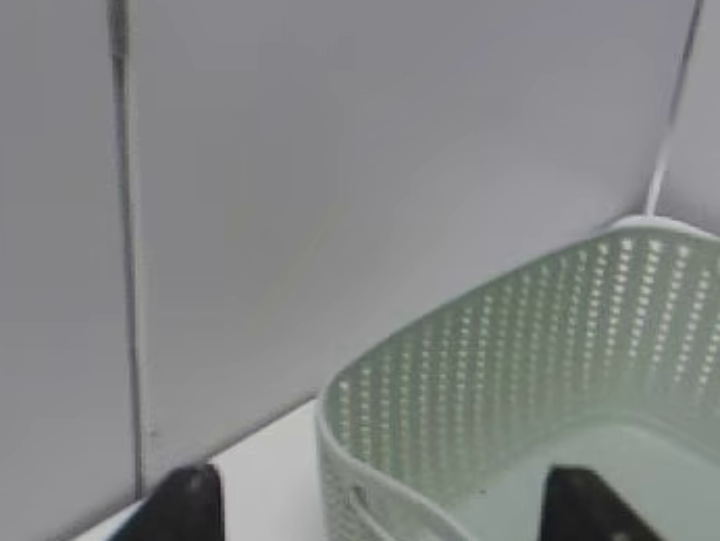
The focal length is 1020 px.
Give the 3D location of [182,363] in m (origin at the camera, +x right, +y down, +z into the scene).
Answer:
(-0.066, 0.035, 0.382)

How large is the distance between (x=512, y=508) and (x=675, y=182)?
0.303 meters

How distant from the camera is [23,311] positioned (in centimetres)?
31.7

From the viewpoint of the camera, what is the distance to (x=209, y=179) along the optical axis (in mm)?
353

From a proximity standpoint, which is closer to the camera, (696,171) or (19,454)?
(19,454)

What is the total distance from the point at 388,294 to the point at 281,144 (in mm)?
119

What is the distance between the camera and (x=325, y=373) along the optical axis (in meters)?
0.455

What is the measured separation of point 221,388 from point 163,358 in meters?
0.040

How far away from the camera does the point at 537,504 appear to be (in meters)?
0.406

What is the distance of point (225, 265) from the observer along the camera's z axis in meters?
0.378

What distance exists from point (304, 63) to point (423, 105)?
0.261 feet

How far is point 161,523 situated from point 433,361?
0.876ft

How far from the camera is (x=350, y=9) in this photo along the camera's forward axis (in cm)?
37.1

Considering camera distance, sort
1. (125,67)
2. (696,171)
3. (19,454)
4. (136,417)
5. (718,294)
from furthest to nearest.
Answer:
(696,171)
(718,294)
(136,417)
(19,454)
(125,67)

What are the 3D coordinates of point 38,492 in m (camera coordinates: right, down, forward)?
(-0.111, 0.076, 0.354)

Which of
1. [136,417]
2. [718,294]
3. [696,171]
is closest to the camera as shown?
[136,417]

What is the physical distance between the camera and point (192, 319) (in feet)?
1.235

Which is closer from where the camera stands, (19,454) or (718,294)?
(19,454)

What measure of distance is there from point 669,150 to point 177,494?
0.569 meters

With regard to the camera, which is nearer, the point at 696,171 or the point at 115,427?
the point at 115,427

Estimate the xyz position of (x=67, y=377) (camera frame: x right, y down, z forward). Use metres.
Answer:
(-0.098, 0.036, 0.342)

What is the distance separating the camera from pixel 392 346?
0.342m

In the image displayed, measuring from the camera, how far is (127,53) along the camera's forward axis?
306 millimetres
